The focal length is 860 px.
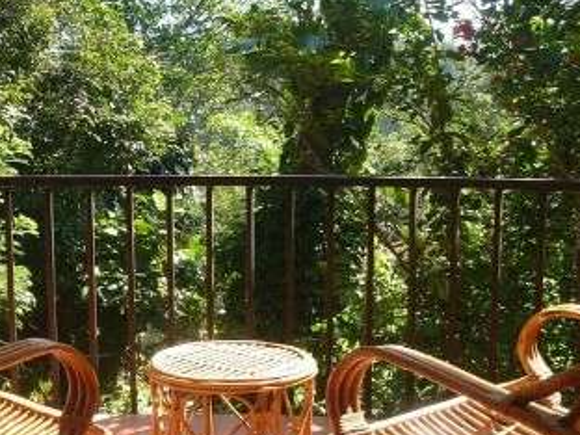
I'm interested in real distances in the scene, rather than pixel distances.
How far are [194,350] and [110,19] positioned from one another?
1018 centimetres

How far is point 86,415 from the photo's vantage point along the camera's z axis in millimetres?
1751

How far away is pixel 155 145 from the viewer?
11344mm

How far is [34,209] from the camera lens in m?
10.8

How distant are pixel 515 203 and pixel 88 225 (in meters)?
3.33

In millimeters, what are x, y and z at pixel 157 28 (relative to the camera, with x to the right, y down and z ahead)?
(-2573, -3643, 16532)

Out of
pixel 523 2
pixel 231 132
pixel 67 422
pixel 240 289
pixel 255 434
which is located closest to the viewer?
pixel 67 422

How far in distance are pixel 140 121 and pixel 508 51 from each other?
254 inches

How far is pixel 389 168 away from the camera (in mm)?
7807

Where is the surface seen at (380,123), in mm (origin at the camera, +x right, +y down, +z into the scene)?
(876, -919, 8492)

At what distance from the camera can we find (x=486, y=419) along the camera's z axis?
77.4 inches

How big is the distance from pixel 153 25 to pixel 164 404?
48.9ft

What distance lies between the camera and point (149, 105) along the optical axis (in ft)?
37.9

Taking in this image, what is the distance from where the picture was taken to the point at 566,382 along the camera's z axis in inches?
56.5

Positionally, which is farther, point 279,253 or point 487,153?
point 279,253

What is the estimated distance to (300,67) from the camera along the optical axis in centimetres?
645

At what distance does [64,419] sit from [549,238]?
4.28 m

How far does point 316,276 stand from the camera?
7.50 m

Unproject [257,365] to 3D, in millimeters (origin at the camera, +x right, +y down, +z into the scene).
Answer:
(-86, 384, 2245)

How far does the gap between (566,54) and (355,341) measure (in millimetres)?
2931

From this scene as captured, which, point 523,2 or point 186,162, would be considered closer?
point 523,2

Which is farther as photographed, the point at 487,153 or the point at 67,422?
the point at 487,153

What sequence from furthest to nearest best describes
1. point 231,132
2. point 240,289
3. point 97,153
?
point 231,132 > point 97,153 > point 240,289
